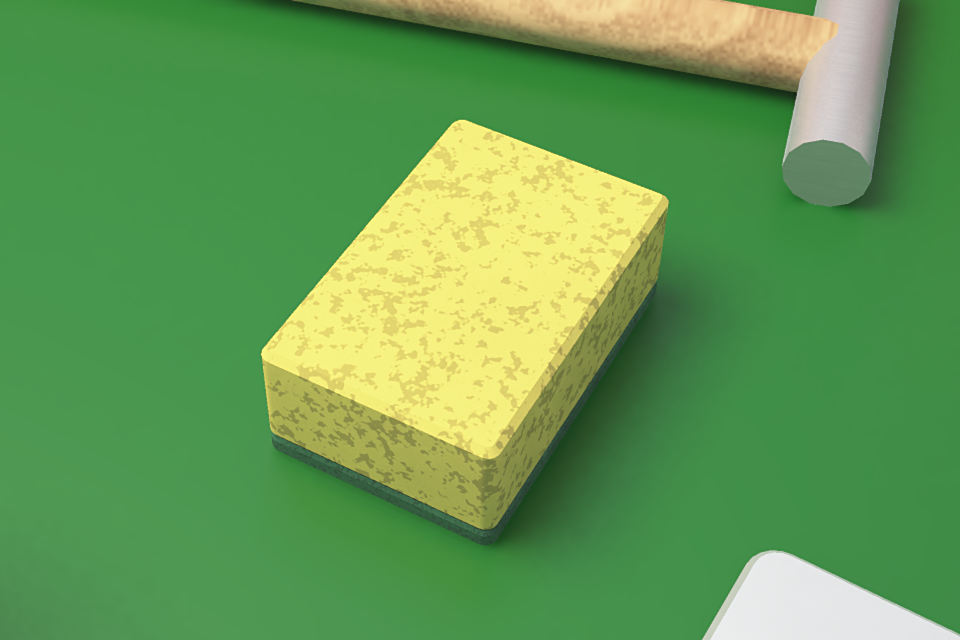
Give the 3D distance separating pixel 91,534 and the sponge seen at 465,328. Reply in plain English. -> ~11.0 cm
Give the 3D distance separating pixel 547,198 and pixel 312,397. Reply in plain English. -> ~8.9 cm
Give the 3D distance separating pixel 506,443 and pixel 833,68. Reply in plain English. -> ~19.0 cm
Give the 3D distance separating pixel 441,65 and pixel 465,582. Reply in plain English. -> ~20.4 cm
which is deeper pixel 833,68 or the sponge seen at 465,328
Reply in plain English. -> Pixel 833,68 is the farther one.
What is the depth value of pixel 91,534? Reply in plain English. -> Close to 43.2 cm.
